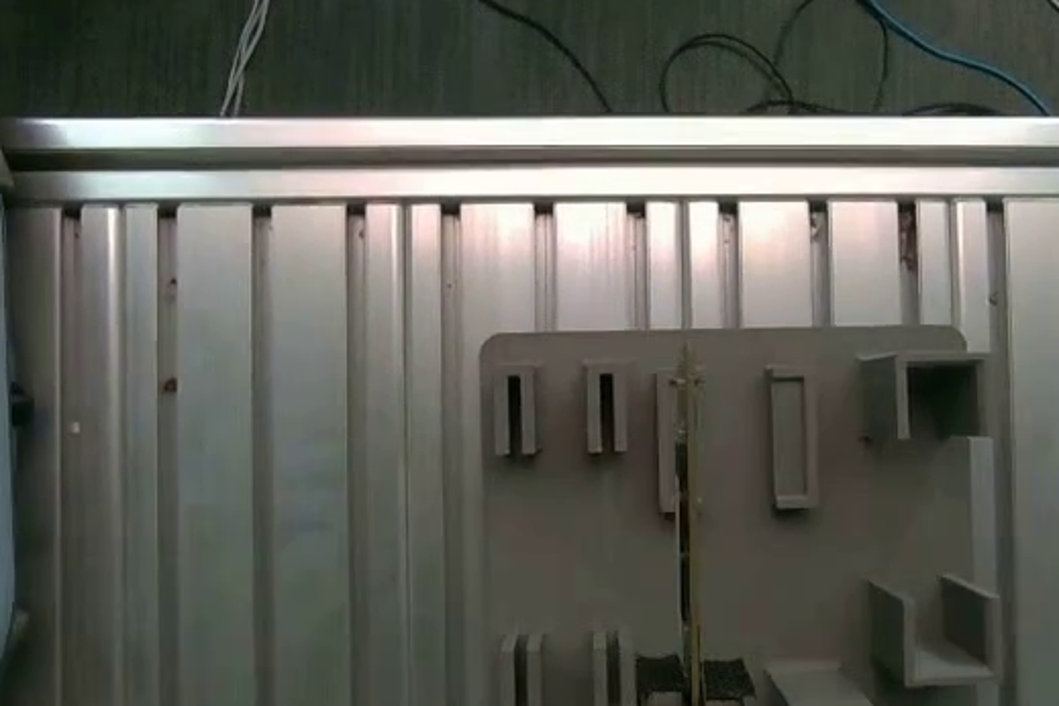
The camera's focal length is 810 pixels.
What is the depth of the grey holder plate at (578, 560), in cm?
34.4
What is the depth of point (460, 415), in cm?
34.4
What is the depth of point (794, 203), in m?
0.353
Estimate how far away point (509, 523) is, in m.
0.335
